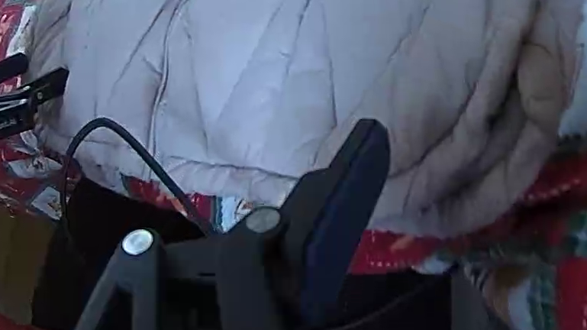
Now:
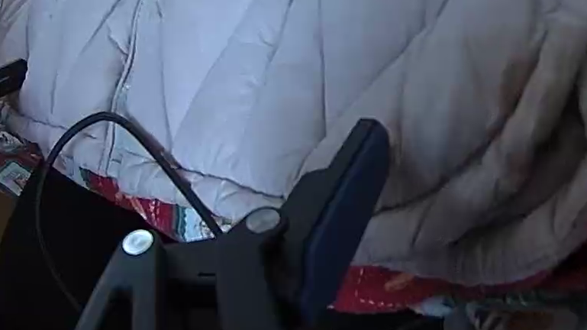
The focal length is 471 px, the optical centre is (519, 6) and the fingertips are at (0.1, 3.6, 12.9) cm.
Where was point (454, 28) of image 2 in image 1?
[431, 34]
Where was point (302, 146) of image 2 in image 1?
[319, 135]
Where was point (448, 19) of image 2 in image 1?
[427, 27]
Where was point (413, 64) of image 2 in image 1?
[401, 65]
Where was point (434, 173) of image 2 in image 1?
[419, 149]
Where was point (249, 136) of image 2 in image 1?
[273, 134]
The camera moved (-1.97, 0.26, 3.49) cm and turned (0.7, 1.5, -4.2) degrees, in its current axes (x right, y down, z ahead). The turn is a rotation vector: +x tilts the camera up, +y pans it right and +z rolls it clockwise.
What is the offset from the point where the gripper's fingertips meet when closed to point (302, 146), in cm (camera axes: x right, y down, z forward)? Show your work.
In image 1: (319, 135)
Lens distortion: too large to triangulate
Estimated depth: about 14.9 cm
Right of the camera: about -7.7 cm
Down from the camera: about 5.0 cm
From the fingertips = (right, down, depth) - fingertips = (-7.7, 5.0, 14.9) - (0.1, 3.6, 12.9) = (-7.8, 1.4, 2.0) cm
Is that point where the fingertips would close? no
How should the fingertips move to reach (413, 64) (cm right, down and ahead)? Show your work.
In image 1: (401, 65)
Lens distortion: too large to triangulate
Estimated depth: about 13.9 cm
Right of the camera = (x - centre x) * depth / focal length = (413 - 519) * 13.9 / 471 = -3.1 cm
Down from the camera = (y - centre y) * depth / focal length = (64 - 6) * 13.9 / 471 = 1.7 cm
From the fingertips = (right, down, depth) - fingertips = (-3.1, 1.7, 13.9) - (0.1, 3.6, 12.9) = (-3.2, -1.9, 1.0) cm
Is that point where the fingertips would close? maybe
